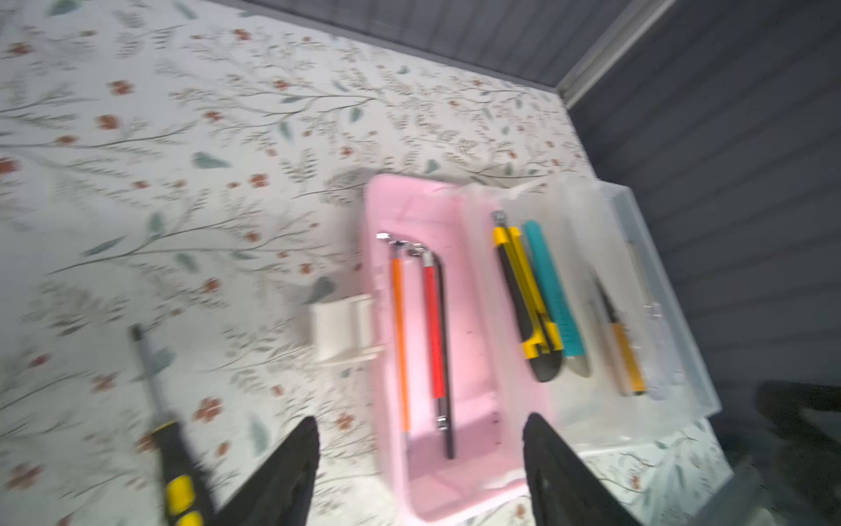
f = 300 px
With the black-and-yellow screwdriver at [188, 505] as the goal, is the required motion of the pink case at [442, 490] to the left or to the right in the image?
Left
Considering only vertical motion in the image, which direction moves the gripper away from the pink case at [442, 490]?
Up
